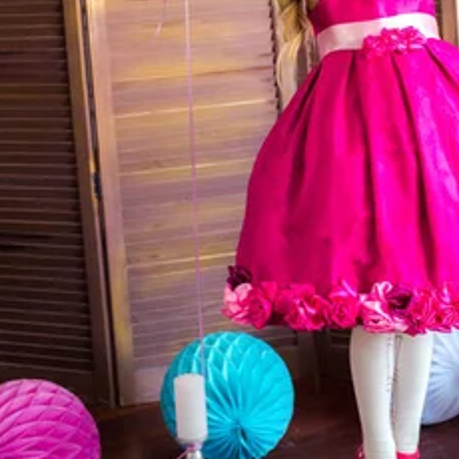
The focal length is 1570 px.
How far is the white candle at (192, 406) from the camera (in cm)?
254.1
